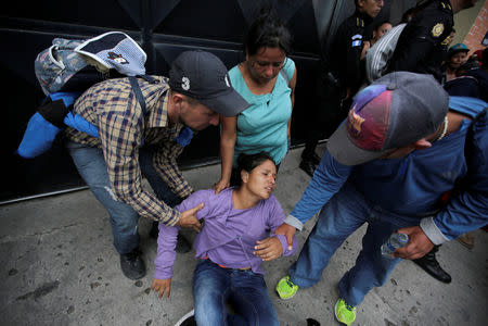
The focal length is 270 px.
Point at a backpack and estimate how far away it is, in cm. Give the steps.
Location: (76, 79)
Edges: (16, 151), (128, 36)
Span in pixels = sqrt((128 - 16)^2 + (151 - 36)^2) = 161 px
Real span: about 48.2 cm
Distance = focal length * real span / span in pixels = 270 * 48.2 / 161 = 80.8 cm
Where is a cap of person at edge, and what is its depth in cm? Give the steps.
Location: (389, 117)
Edges: (330, 152), (440, 86)
Span in pixels = sqrt((440 - 330)^2 + (152 - 86)^2) = 128 px
Real span: about 28.6 cm
Distance = focal length * real span / span in pixels = 270 * 28.6 / 128 = 60.3 cm
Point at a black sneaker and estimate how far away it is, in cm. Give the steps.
Location: (180, 241)
Edges: (151, 227), (191, 249)
Span in pixels = sqrt((191 - 151)^2 + (249 - 227)^2) = 46 px
Real span: about 21.5 cm
Distance = focal length * real span / span in pixels = 270 * 21.5 / 46 = 126.2 cm
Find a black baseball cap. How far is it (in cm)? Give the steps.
Location: (206, 82)
Edges: (176, 59), (243, 110)
Span in pixels = sqrt((243 - 176)^2 + (110 - 59)^2) = 84 px
Real span: about 23.1 cm
Distance = focal length * real span / span in pixels = 270 * 23.1 / 84 = 74.2 cm
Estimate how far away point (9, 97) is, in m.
1.175
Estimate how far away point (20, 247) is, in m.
1.183
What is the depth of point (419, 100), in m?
0.591
